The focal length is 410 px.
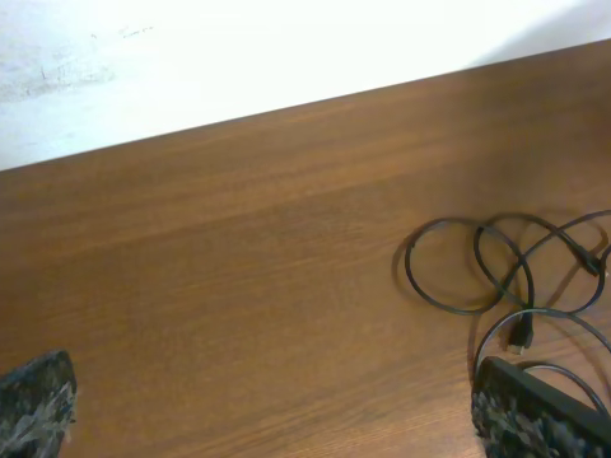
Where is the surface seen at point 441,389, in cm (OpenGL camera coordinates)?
(14.8, -17.6, -45.9)

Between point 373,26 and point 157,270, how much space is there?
1.321 ft

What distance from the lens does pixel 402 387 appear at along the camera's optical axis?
45.8cm

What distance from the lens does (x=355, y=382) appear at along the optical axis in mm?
457

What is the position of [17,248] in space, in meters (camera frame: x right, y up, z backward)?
(-0.362, -0.025, -0.495)

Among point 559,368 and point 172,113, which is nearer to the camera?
point 559,368

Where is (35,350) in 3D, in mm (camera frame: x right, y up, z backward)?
(-307, -138, -448)

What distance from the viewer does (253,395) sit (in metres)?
0.444

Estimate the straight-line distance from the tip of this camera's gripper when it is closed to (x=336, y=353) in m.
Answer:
0.390

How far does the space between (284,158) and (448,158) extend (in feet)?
0.745

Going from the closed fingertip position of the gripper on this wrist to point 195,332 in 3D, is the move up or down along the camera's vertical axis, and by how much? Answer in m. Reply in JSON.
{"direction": "down", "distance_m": 0.085}

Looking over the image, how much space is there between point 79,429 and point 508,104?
70.0 centimetres

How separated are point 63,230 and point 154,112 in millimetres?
193

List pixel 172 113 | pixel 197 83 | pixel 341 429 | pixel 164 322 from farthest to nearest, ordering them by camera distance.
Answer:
1. pixel 172 113
2. pixel 197 83
3. pixel 164 322
4. pixel 341 429

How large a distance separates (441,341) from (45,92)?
21.00 inches

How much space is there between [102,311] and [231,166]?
0.801 ft

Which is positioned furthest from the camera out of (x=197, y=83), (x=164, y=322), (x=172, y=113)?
(x=172, y=113)

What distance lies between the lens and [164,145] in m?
0.566

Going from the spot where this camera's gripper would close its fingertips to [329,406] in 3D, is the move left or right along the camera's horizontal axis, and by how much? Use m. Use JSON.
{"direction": "right", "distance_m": 0.031}

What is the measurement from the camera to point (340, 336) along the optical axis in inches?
18.73

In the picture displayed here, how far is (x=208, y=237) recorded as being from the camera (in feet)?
1.690

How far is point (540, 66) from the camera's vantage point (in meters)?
0.661

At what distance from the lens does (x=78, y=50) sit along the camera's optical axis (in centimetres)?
41.9

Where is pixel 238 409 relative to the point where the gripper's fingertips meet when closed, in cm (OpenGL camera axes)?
(-6.6, -15.9, -34.3)

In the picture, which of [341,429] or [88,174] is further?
[88,174]

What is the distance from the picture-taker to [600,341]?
0.492 metres

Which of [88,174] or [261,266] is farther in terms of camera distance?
[88,174]
